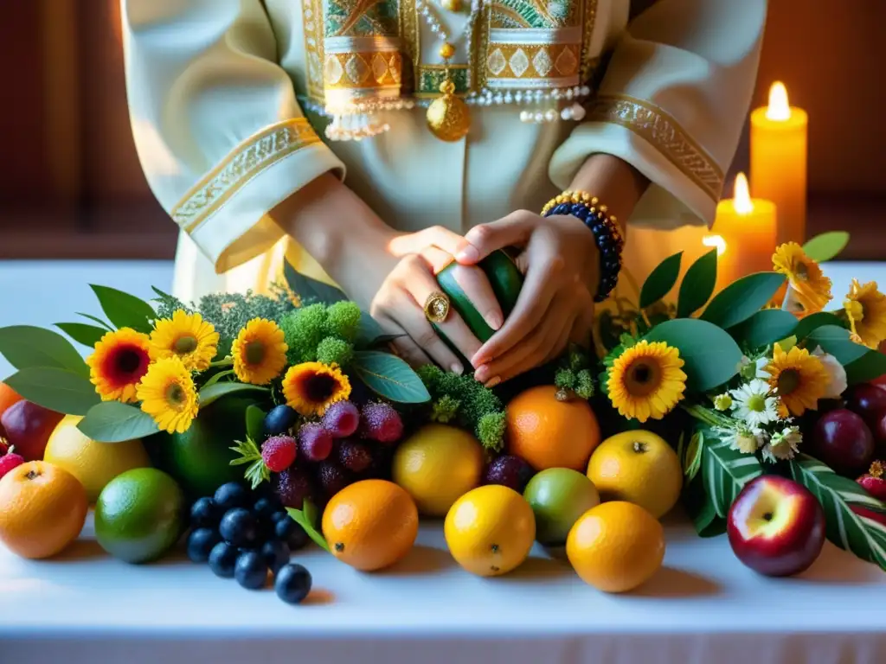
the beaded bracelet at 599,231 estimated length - 8 centimeters
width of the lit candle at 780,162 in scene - 6 centimeters
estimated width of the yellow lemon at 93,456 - 7 centimeters
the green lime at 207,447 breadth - 7 centimeters
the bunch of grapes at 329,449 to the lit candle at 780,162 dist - 82 centimeters
